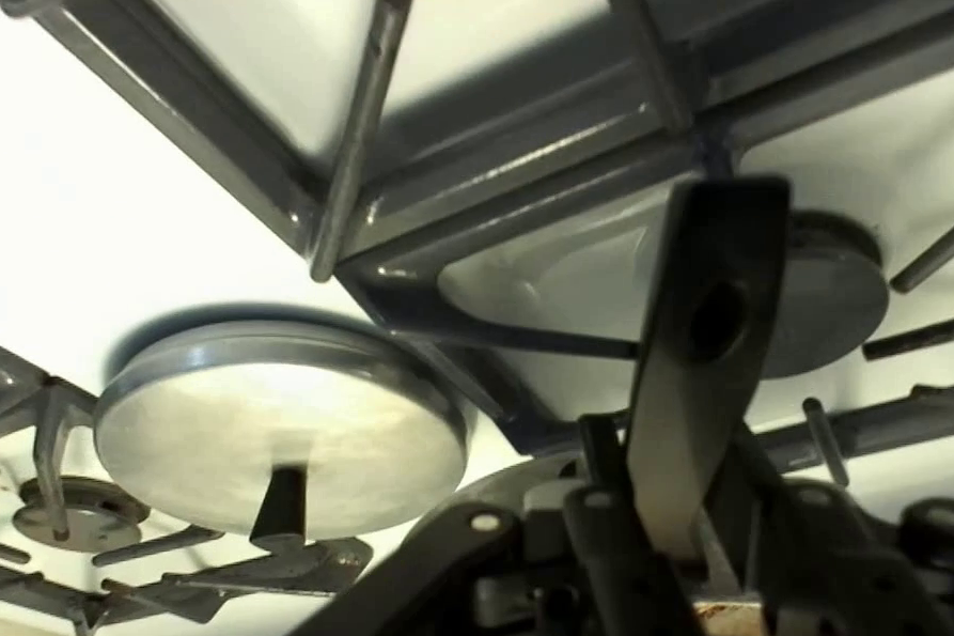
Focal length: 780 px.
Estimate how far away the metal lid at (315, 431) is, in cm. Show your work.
Actual span ≈ 14.7 cm
Endpoints: (95, 415), (466, 442)
Span in the image = sqrt((466 - 95)^2 + (442 - 415)^2) = 372 px
Depth = focal length * actual span / span in the image = 780 * 14.7 / 372 = 30.8 cm
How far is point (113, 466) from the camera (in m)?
0.329
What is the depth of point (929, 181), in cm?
27.9
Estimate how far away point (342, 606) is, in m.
0.102
